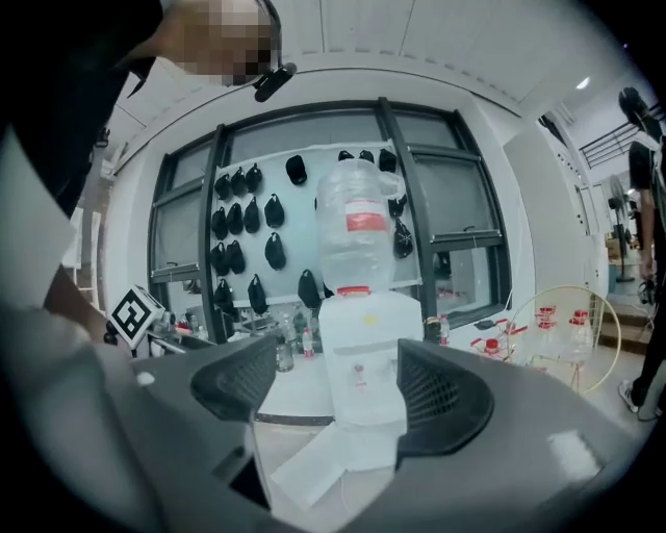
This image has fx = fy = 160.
How far away does pixel 201,172 sit from the point where this was shot?
Answer:
122.9 cm
How far apart, point to point, are pixel 464,227 and pixel 402,240?
Answer:
62.8 cm
Work out how far pixel 290,292 is from the camera's viewpoint.
Answer:
113.4 cm
In this picture, how far from the camera is pixel 402,240?
Answer:
107.9 cm
Checking: how far is pixel 464,227 from my camera right now?
Answer:
110.8 cm
Is the gap between the camera and pixel 337,235 smaller than 60 cm? (Y/N)
Answer:
Y
